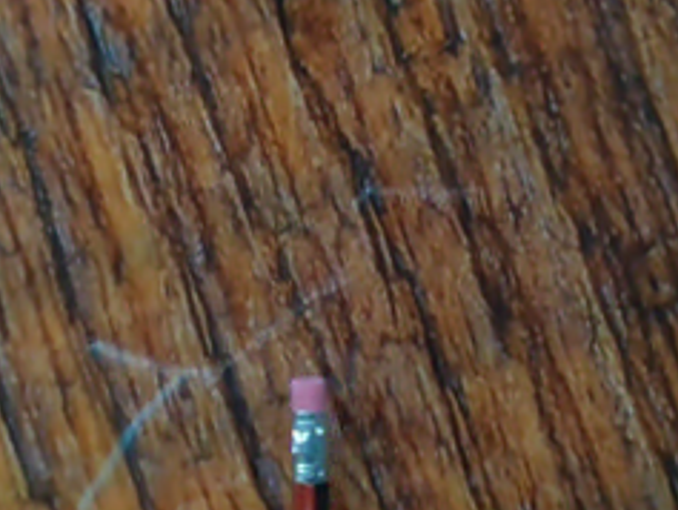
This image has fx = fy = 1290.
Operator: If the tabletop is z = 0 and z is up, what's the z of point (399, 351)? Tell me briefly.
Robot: Point (399, 351) is 0 millimeters above the tabletop.
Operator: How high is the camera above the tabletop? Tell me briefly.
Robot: The camera is 257 millimeters above the tabletop.
